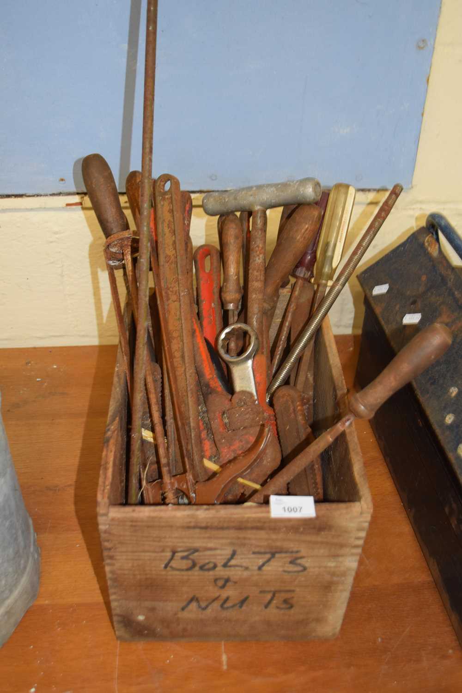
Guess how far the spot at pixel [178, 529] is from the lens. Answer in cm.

84.4cm.

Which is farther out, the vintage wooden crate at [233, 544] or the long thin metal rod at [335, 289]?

The long thin metal rod.

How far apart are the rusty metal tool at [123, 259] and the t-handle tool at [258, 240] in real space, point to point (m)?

0.149m.

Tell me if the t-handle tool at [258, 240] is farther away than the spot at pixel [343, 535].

Yes.

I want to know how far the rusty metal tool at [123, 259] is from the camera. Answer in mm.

988mm.

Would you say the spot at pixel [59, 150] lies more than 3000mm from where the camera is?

No.

